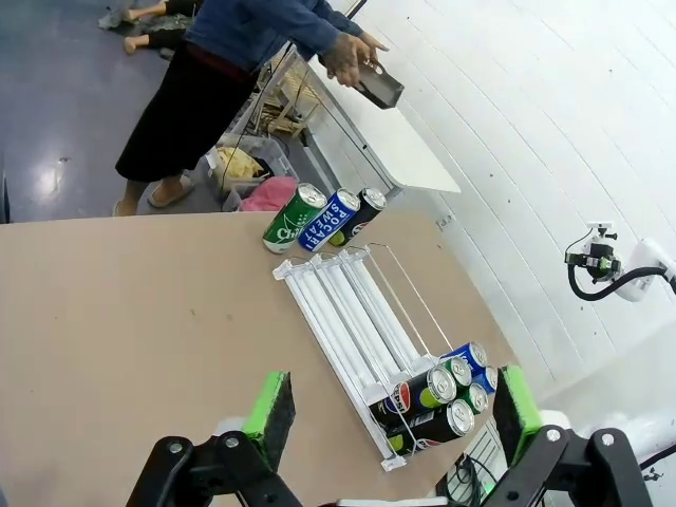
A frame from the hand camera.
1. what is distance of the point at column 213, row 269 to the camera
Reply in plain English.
Along the camera's viewing axis, the point at column 213, row 269 is 0.56 m out.
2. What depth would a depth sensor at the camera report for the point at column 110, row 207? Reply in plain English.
The camera is separated from the point at column 110, row 207 by 1.47 m.
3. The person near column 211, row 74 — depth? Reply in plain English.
The distance from the camera to the person near column 211, row 74 comes out to 0.89 m.
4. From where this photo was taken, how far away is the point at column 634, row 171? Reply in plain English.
Seen from the camera, the point at column 634, row 171 lies at a depth of 1.43 m.
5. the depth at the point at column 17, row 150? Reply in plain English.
From the viewpoint of this photo, the point at column 17, row 150 is 1.26 m away.
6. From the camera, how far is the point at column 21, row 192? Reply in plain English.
The distance between the lens and the point at column 21, row 192 is 1.19 m.
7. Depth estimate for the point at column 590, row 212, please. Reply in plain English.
The range from the camera to the point at column 590, row 212 is 1.59 m.
